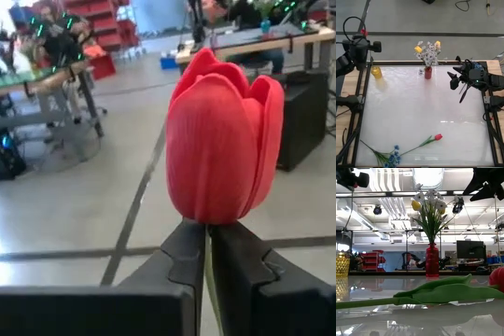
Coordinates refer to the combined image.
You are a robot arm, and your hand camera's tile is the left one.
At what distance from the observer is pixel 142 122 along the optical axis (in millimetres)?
3777

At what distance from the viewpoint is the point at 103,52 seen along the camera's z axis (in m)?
6.175

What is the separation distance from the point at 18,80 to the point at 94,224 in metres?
1.637

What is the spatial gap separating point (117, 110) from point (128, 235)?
106.45 inches

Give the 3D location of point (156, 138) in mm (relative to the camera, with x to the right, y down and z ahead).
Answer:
(-123, -317, 3284)

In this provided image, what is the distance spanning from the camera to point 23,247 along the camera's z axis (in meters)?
2.169

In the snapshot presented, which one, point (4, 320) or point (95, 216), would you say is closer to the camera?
point (4, 320)

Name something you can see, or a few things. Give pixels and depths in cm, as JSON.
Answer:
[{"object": "red tulip", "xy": [224, 140], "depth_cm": 8.0}]

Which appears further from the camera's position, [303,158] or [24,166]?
[24,166]

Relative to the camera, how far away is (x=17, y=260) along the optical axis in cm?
206.1

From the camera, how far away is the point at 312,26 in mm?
2478

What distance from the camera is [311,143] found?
242.2cm

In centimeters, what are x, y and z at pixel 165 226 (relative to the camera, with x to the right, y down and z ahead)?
(-1.4, 39.2, 203.4)

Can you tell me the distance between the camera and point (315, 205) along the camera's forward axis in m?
1.903

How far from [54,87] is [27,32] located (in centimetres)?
76.2

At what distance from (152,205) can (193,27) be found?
1680mm

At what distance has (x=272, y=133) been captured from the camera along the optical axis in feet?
0.290

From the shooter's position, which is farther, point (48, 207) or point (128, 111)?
point (128, 111)
